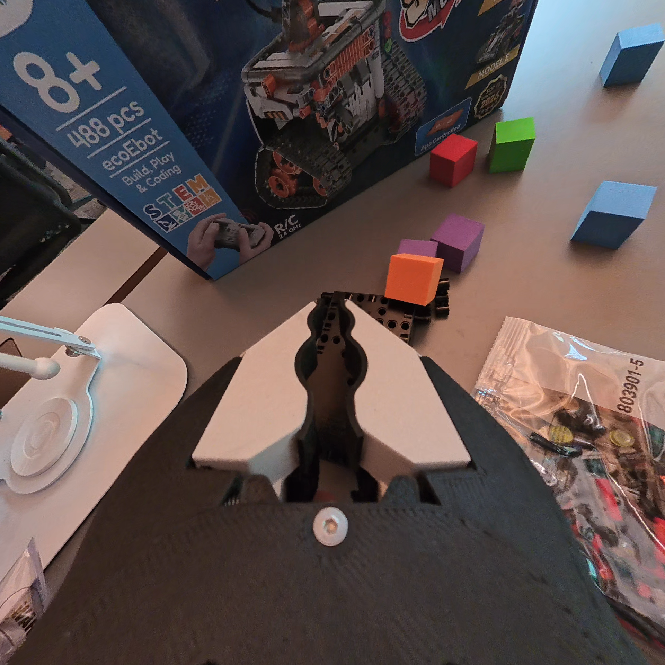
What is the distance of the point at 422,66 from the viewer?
191 mm

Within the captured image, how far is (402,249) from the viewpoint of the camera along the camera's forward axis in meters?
0.19

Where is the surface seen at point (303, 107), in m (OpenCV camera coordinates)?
(-0.019, -0.144, 0.179)

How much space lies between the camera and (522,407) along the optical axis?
0.15 meters

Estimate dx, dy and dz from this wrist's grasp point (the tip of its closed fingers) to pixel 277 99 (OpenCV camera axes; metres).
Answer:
(-0.034, -0.126, 0.018)

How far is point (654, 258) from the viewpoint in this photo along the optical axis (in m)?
0.17

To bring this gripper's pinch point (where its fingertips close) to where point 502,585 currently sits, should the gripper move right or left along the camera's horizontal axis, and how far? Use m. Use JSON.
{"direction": "right", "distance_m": 0.026}

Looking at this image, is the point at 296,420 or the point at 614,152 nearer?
the point at 296,420

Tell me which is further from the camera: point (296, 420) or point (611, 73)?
point (611, 73)

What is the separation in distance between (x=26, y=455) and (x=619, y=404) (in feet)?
1.31

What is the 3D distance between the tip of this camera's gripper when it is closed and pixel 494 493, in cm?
11.1

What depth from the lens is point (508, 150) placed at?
0.689ft

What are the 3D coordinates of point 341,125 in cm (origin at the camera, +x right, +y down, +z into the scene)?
(0.6, -14.8, 19.9)

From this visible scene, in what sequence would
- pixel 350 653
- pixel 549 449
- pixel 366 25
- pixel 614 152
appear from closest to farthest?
pixel 350 653 → pixel 549 449 → pixel 366 25 → pixel 614 152

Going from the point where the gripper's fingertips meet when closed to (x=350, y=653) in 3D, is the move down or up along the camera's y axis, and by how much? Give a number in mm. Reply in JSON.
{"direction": "down", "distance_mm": 58}

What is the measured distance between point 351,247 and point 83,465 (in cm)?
27.3

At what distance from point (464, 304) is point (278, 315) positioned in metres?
0.14

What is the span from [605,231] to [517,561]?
210 mm

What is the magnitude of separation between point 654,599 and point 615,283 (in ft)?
0.50

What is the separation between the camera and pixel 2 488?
0.742ft

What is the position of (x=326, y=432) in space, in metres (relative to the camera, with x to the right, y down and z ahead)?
(-0.003, 0.055, 0.154)

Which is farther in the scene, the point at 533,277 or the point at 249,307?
the point at 249,307

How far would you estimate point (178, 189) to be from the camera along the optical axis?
0.609 feet

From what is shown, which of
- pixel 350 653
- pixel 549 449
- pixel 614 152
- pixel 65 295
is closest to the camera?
pixel 350 653

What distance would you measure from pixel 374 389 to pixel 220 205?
19.2 cm

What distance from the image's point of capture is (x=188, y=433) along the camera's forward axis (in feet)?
0.23

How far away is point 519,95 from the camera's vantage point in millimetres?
257
